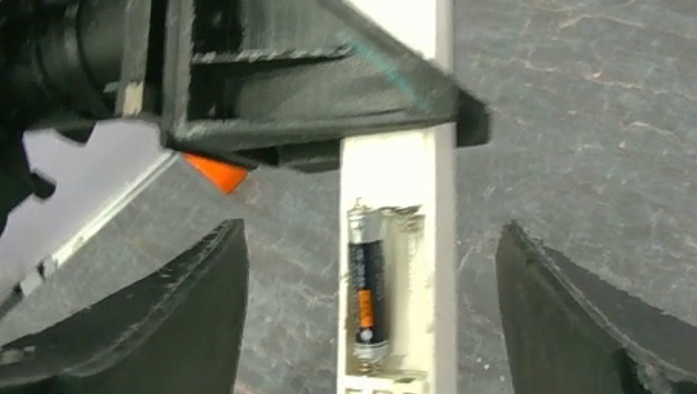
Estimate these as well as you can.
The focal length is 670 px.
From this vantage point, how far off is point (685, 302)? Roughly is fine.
Around 438 mm.
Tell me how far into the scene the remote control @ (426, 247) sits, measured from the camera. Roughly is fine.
I'd estimate 184 mm.
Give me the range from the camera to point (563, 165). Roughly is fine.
It's about 529 mm away.
